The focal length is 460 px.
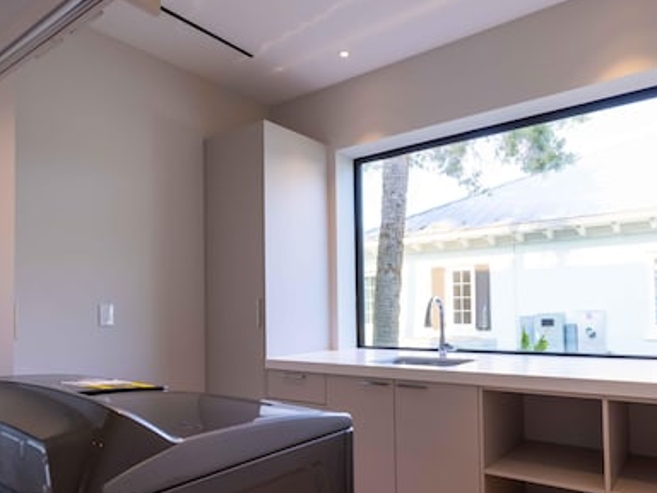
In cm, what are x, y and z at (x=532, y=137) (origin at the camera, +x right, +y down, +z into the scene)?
(119, -62, 264)

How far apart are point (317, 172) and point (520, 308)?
5.25 feet

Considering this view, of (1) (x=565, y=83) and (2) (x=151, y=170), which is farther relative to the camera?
(2) (x=151, y=170)

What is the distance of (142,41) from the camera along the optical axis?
2.86m

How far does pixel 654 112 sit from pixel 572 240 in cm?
72

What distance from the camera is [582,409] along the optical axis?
2068 mm

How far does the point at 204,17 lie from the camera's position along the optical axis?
260 cm

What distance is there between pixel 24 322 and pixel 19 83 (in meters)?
1.14

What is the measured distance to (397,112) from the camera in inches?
115

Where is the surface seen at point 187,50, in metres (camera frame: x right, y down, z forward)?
(-0.80, -1.12, 2.93)

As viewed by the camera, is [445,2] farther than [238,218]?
No

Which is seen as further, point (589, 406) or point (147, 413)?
point (589, 406)

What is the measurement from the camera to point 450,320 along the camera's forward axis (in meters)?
2.85

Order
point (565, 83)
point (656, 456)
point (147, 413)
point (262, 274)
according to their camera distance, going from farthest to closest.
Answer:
point (262, 274) > point (565, 83) > point (656, 456) > point (147, 413)

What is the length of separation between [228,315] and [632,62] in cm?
254

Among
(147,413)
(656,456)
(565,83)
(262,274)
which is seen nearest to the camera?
(147,413)

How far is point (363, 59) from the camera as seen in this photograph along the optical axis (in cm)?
293

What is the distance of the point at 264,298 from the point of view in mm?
2762

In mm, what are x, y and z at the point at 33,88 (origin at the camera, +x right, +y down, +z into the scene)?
(-1406, -746, 2494)

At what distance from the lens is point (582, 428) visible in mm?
2064

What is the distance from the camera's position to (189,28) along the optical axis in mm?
2691

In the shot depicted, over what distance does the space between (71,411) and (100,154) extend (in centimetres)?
221

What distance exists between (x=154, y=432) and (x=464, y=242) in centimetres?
245
